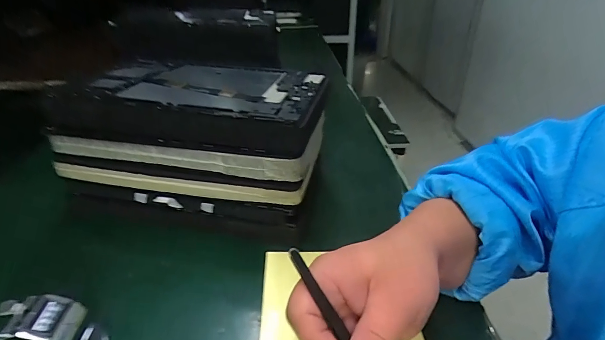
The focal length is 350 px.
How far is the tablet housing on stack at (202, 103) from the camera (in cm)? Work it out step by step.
Edges: (45, 92), (319, 119)
Actual size ≈ 28.2 cm
Size in the image = √((319 − 45)² + (119 − 92)²) = 275 px
Distance from the camera = focal length × actual size / size in the image = 350 × 28.2 / 275 = 35.9 cm
